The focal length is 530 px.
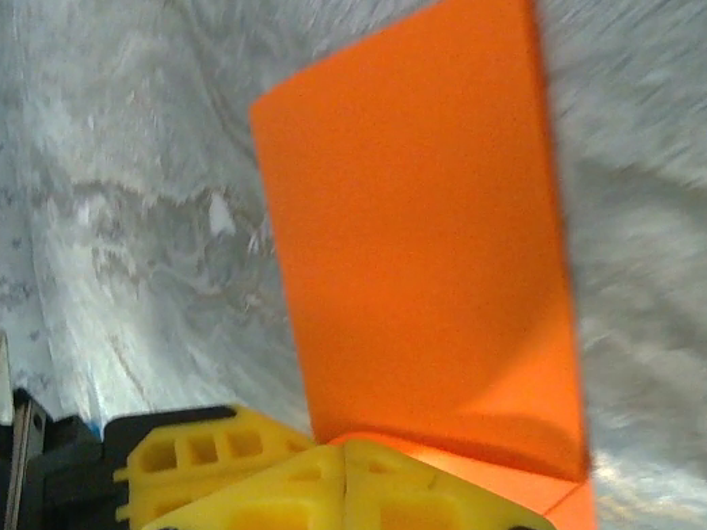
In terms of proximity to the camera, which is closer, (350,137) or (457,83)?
(457,83)

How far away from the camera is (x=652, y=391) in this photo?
3.60 inches

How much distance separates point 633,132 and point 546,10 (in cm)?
2.7

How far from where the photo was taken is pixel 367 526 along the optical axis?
6.4cm

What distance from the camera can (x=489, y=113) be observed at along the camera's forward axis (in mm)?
106

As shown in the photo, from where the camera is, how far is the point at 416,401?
0.449 feet

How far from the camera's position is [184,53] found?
0.686 ft

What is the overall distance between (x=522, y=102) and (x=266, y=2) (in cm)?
9.7

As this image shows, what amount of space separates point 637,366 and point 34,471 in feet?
0.494

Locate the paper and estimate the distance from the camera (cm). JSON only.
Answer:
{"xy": [419, 214], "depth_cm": 12.5}

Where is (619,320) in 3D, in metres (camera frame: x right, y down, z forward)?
(0.047, 0.010, 0.094)

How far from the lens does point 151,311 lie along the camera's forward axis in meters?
0.299

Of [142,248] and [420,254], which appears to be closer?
[420,254]

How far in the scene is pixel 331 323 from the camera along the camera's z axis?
0.161 metres

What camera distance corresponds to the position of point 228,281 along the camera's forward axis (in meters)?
0.213

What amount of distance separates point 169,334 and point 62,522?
14.8cm

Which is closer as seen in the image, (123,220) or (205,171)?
(205,171)

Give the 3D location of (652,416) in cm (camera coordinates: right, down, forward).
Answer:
(5.2, 2.6, 9.2)
